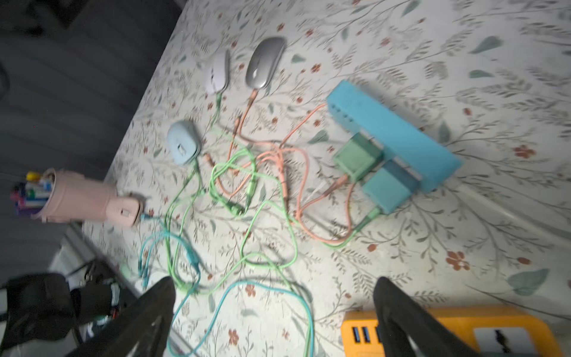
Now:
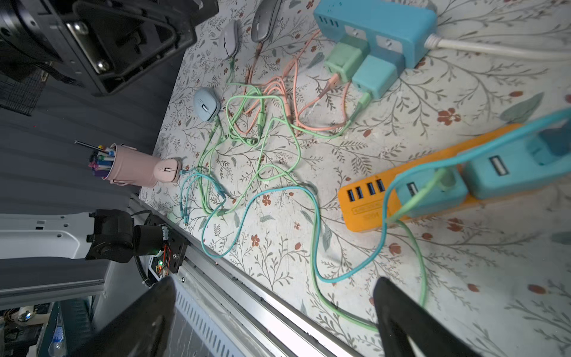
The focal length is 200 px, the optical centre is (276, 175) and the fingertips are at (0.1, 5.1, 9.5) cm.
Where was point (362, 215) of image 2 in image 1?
out of view
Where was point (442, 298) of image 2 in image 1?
out of view
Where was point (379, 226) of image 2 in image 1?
out of view
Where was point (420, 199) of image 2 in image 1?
out of view
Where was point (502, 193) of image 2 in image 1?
out of view
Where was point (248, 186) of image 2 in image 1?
[229, 264]
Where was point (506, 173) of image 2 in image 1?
out of view
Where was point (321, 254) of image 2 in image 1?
out of view
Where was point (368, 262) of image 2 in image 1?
out of view
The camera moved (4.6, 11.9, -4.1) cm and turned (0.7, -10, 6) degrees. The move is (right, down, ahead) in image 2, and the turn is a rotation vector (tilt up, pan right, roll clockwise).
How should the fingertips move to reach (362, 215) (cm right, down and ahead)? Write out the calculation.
Match in image 1: out of view, so can't triangulate
Estimated depth ≈ 20.9 cm
Right of the camera ≈ 9.0 cm
Down from the camera ≈ 4.0 cm
From the fingertips = (right, down, depth) − fingertips = (9.0, 4.0, 20.9) − (0.1, 5.1, 9.5) = (8.9, -1.1, 11.4) cm
Between the fingers? no
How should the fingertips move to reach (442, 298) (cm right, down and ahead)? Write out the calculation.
Match in image 1: out of view, so can't triangulate
Estimated depth ≈ 18.2 cm
Right of the camera ≈ 15.2 cm
Down from the camera ≈ 10.5 cm
From the fingertips = (right, down, depth) − fingertips = (15.2, 10.5, 18.2) − (0.1, 5.1, 9.5) = (15.1, 5.4, 8.7) cm
Between the fingers? no
